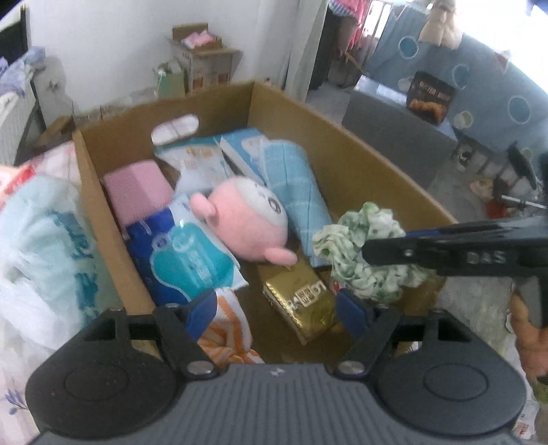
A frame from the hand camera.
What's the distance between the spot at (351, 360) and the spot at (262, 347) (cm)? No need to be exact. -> 18 centimeters
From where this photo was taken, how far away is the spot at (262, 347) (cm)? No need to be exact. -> 22 centimeters
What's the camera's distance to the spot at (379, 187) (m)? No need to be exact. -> 0.29 meters
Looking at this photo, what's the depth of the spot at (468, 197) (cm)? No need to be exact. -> 138 centimeters
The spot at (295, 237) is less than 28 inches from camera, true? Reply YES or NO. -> YES
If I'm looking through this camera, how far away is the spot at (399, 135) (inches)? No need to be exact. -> 39 inches
